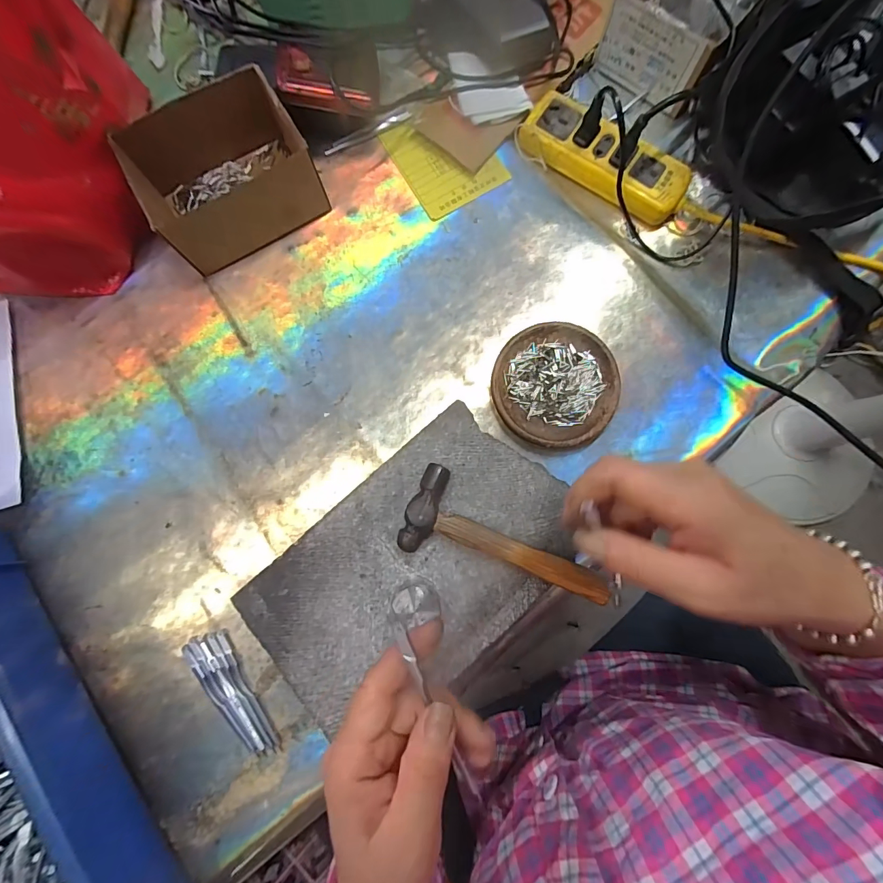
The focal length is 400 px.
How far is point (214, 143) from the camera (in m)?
0.351
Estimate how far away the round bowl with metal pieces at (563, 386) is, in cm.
37.1
